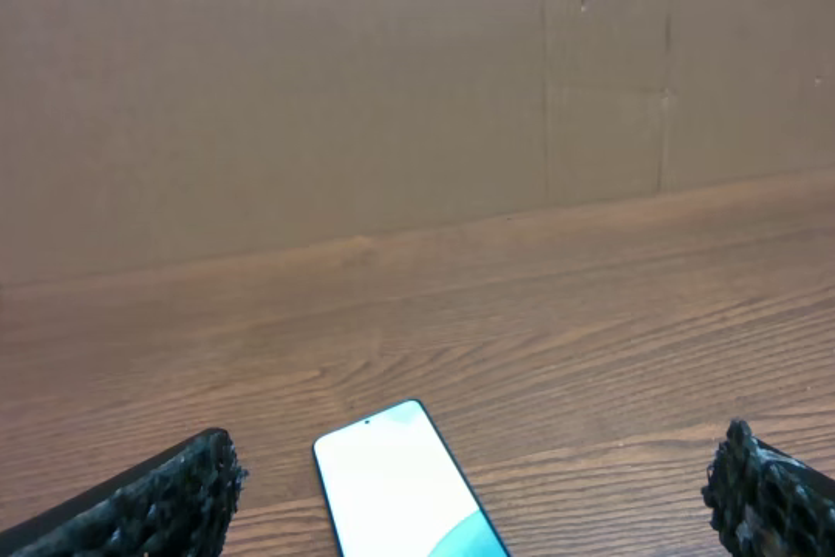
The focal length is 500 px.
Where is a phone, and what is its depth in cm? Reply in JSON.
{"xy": [405, 509], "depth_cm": 27.3}
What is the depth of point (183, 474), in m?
0.080
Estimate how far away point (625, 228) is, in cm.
56.8
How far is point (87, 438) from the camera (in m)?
0.362
